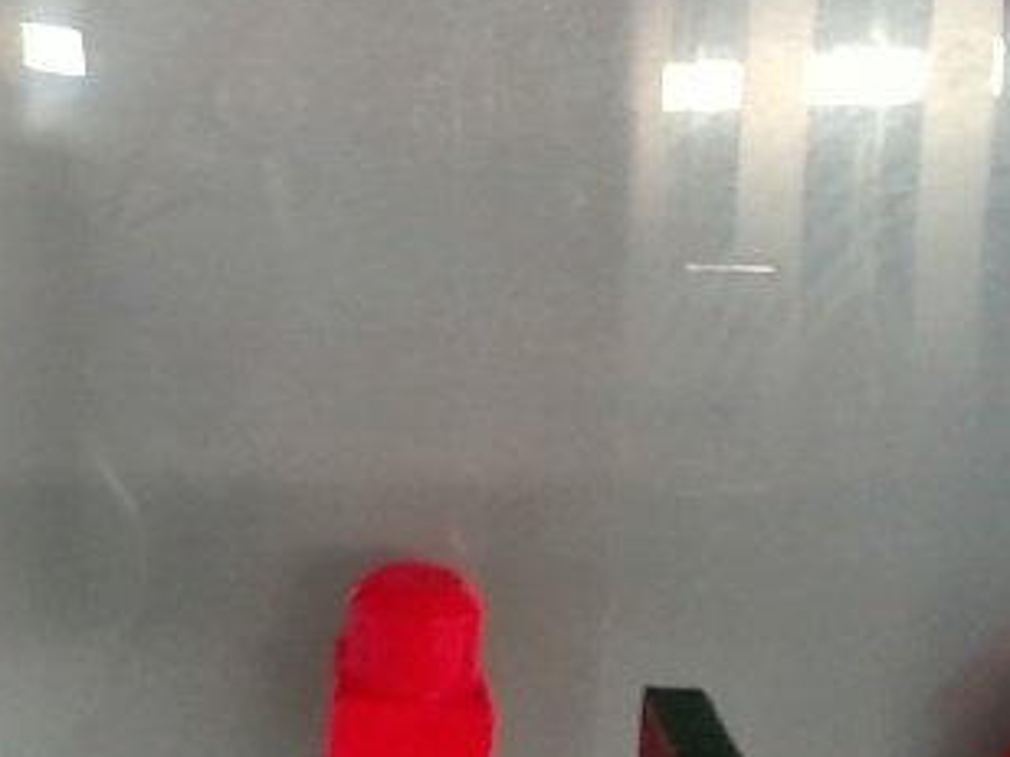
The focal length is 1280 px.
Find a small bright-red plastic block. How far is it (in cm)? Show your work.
Location: (408, 729)
Edges: (331, 717), (494, 731)
Apparent size = sqrt((494 - 331)^2 + (731 - 717)^2) = 164 px
Real size: about 3.1 cm
Distance = focal length * real size / apparent size = 1280 * 3.1 / 164 = 24.2 cm
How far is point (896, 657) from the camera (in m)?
0.275
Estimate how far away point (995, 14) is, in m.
0.257
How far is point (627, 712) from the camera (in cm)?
27.7
